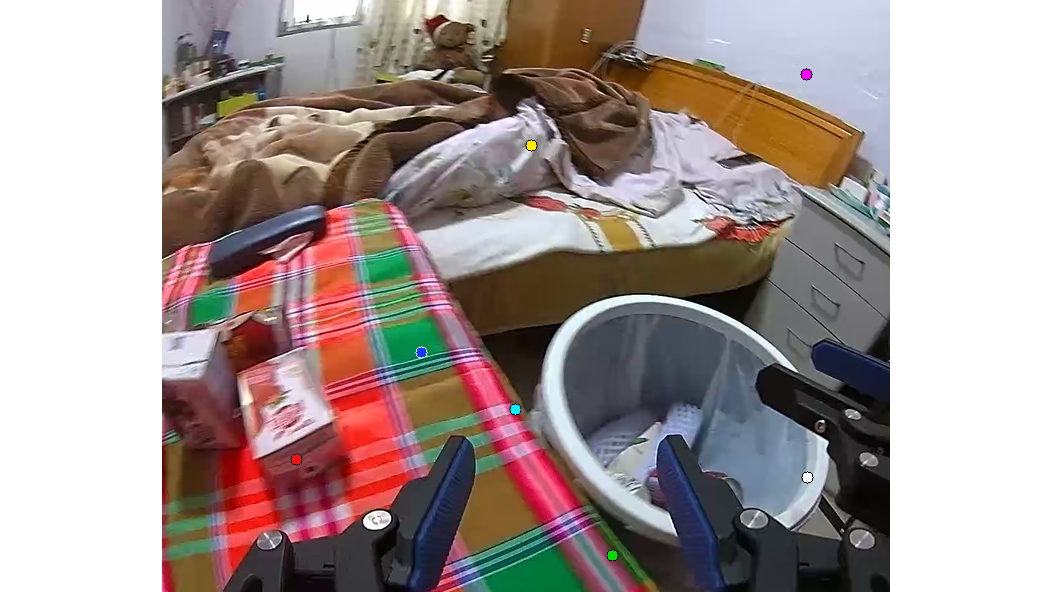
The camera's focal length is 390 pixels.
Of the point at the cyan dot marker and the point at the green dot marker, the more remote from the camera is the point at the cyan dot marker.
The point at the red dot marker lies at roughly 164 millimetres from the camera.
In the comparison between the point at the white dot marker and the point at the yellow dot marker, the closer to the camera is the point at the white dot marker.
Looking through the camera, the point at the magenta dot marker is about 1035 millimetres away.
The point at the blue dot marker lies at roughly 270 millimetres from the camera.
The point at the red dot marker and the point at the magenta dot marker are 1752 millimetres apart.
